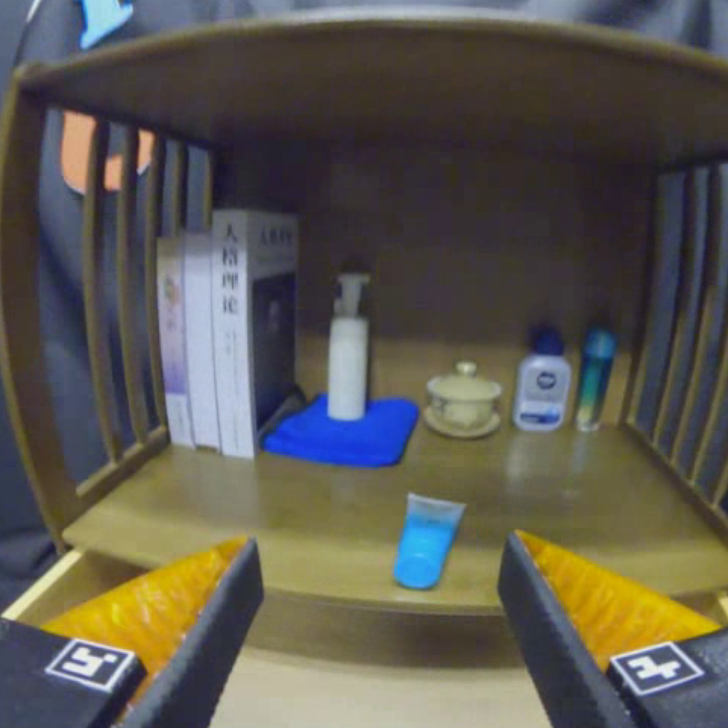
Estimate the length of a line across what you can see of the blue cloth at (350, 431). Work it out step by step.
Physical span ≈ 14.1 cm
Opposite edges: (277, 429), (410, 434)
Apparent span = √((410 − 277)² + (434 − 429)²) = 133 px
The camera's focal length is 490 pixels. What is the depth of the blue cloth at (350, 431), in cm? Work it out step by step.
Distance from the camera = focal length × physical span ÷ apparent span = 490 × 14.1 ÷ 133 = 51.9 cm
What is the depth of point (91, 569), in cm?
29.4
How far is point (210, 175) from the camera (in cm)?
52.0
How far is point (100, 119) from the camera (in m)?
0.30
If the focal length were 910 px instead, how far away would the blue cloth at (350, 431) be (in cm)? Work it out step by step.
Distance from the camera = focal length × physical span ÷ apparent span = 910 × 14.1 ÷ 133 = 96.5 cm
